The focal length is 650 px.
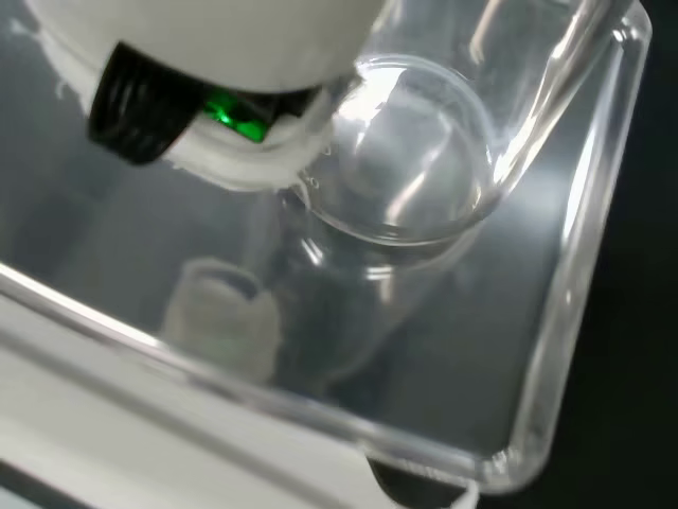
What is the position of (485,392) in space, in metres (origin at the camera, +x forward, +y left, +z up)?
(0.156, -0.035, -0.033)

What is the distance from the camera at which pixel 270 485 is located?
15.6 cm

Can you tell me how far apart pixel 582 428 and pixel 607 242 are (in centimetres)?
5.7

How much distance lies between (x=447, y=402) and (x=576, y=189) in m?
0.074

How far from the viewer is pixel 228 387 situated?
0.146 metres

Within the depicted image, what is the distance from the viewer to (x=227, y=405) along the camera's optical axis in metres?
0.162

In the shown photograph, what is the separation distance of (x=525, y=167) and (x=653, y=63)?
0.080m

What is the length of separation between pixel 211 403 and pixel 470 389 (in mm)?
64

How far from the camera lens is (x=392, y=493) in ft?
0.492

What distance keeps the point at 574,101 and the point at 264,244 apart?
0.107 m

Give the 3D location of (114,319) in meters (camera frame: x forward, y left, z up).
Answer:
(0.153, 0.053, -0.015)

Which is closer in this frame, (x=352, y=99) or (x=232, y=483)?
(x=232, y=483)

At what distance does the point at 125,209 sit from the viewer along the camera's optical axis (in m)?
0.167

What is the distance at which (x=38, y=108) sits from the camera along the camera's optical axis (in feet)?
0.591

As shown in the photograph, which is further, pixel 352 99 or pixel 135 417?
pixel 352 99

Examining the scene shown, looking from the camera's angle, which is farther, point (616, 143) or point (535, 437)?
point (616, 143)

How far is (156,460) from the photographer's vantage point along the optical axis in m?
0.155

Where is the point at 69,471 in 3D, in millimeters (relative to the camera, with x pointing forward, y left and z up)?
(151, 63, -50)

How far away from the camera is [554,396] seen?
0.510 feet

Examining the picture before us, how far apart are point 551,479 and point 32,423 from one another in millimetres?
129

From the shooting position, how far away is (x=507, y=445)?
0.149 m
